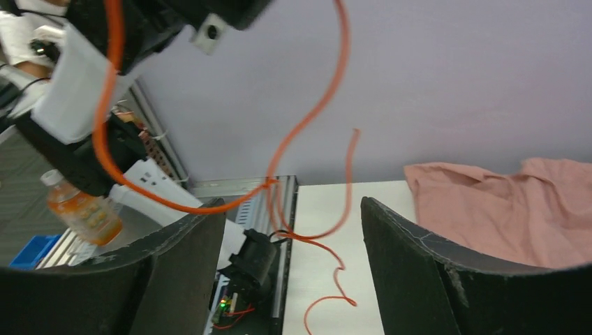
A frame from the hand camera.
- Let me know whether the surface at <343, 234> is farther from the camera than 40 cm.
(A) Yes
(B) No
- (A)
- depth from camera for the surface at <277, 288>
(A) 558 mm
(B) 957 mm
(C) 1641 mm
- (A)
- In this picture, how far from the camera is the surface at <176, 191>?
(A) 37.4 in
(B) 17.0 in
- (B)
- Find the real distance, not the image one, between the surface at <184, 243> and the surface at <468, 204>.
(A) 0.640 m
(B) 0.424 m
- (A)
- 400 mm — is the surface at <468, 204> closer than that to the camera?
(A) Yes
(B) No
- (B)
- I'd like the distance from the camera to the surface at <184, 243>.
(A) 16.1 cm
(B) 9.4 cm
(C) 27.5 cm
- (B)
